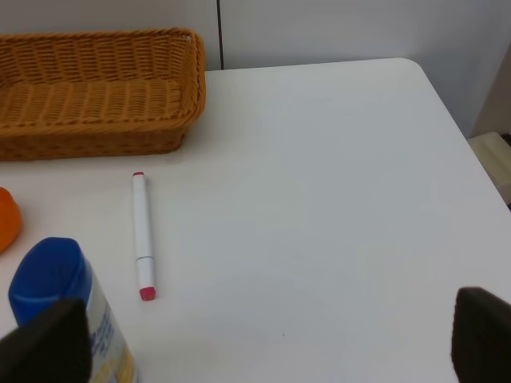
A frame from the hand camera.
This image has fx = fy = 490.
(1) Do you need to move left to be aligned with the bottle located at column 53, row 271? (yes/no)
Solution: Yes
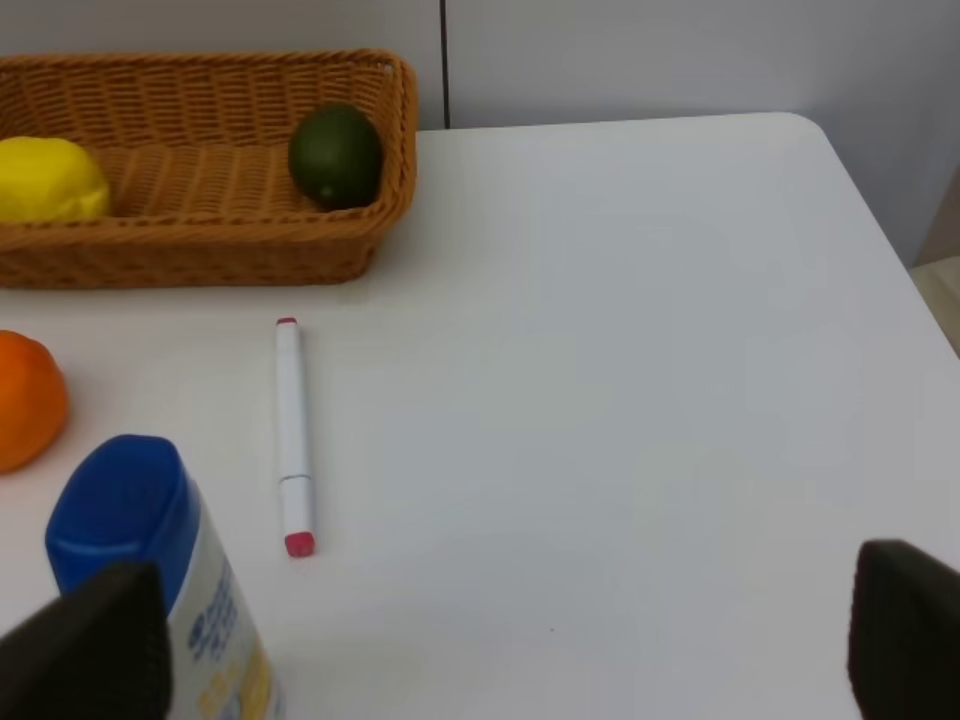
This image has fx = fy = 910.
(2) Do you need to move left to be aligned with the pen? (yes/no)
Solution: Yes
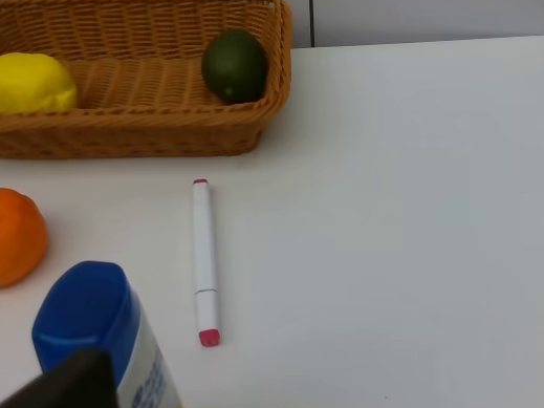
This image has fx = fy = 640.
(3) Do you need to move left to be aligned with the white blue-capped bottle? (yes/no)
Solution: Yes
